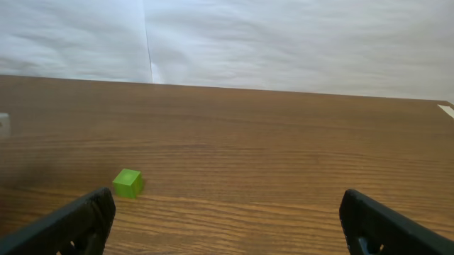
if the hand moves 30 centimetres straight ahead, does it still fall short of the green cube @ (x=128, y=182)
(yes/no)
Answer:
No
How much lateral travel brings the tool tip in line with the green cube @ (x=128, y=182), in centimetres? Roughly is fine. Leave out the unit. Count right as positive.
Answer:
-14
